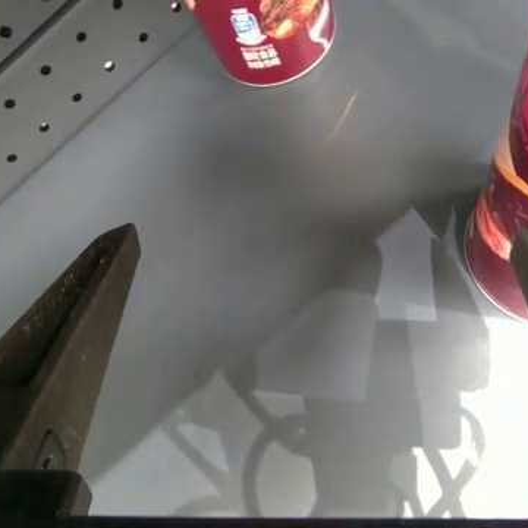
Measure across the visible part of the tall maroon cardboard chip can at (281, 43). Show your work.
Actual size ~ 6.1 cm
Endpoints: (210, 43), (332, 43)
Size in the image = 332 - 210 = 122 px
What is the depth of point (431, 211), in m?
0.207
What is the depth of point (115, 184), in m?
0.256
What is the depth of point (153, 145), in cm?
25.6
